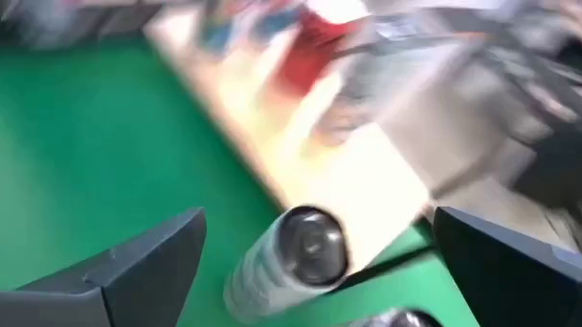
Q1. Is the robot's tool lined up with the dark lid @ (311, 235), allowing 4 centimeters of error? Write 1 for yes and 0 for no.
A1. 0

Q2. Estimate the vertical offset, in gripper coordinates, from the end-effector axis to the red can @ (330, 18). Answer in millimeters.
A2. Up: 93 millimeters.

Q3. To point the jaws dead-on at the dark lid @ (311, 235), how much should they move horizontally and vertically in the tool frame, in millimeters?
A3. Left: 3 millimeters, down: 52 millimeters.

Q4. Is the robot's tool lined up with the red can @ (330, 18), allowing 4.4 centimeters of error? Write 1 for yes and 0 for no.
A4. 0

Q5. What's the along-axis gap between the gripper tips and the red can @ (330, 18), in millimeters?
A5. Approximately 267 millimeters.

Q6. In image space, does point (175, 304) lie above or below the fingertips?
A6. Below.

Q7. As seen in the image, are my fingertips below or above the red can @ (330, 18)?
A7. Below.

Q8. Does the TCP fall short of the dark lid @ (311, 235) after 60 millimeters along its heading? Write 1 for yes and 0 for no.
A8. 1

